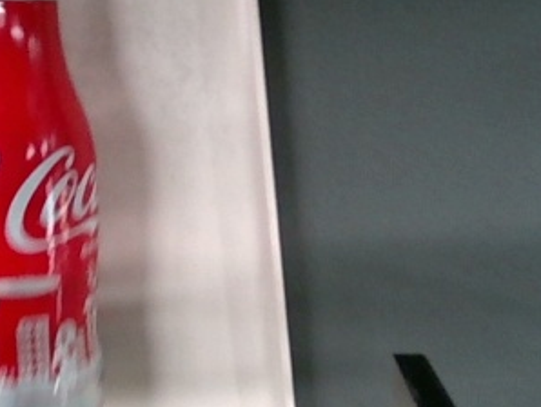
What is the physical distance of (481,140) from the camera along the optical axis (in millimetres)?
271

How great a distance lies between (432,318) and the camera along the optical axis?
0.29m

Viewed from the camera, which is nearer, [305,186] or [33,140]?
[33,140]

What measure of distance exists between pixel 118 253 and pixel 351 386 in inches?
4.27

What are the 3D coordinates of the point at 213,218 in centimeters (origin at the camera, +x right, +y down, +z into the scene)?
(-2.3, 0.6, 28.2)

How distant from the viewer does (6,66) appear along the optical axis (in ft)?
0.75

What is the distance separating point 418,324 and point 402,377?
156 mm

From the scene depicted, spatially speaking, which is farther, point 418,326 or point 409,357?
point 418,326

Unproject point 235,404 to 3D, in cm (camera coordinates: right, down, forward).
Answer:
(-1.5, 8.2, 29.7)

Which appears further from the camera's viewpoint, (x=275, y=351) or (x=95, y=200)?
(x=275, y=351)

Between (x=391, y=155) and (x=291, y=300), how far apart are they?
0.232ft

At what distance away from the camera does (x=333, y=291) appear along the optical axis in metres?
0.29

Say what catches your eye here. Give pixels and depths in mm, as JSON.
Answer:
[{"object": "red bottle", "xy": [26, 211], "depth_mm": 231}]

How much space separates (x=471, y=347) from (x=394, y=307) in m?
0.03

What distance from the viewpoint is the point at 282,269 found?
0.939ft

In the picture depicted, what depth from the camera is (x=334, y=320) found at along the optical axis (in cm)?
28.9

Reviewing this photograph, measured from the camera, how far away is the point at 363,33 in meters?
0.27

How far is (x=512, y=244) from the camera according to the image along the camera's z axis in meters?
0.28
